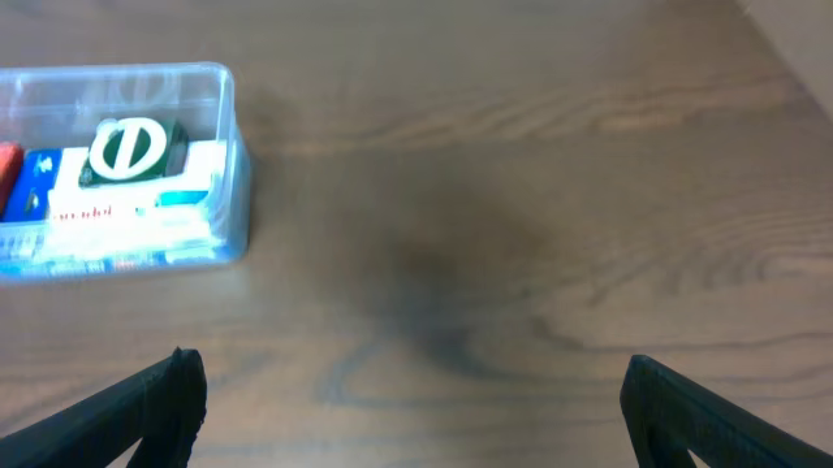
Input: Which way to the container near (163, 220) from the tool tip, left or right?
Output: left
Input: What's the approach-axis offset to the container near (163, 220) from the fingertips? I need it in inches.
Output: 7.7 in
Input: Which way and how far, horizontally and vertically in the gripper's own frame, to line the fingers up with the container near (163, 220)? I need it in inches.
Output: left: 6.9 in, then down: 1.7 in
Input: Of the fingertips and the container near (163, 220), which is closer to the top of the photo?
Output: the container near (163, 220)
